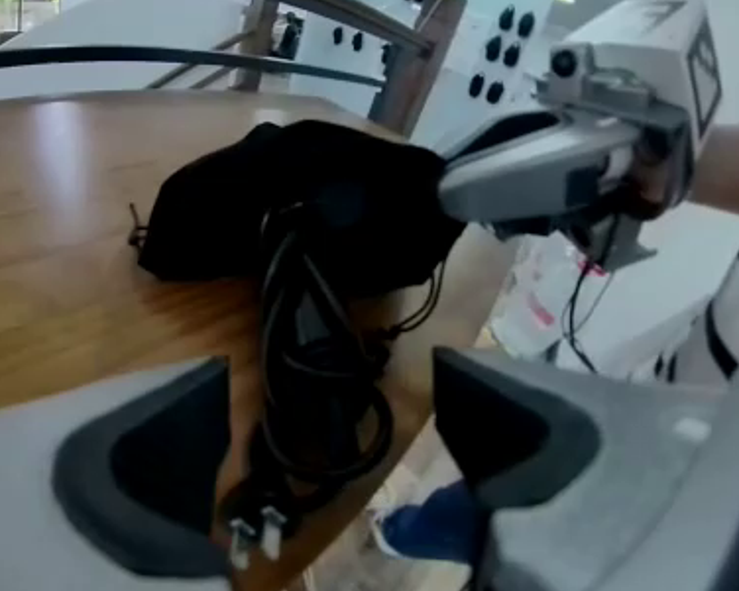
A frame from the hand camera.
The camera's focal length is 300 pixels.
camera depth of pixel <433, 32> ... 37.6 inches
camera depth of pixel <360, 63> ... 110.5 inches
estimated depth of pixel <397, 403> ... 7.0 inches
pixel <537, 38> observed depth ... 76.2 inches
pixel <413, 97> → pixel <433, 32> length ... 12.2 inches
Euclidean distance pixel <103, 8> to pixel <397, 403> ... 87.5 inches
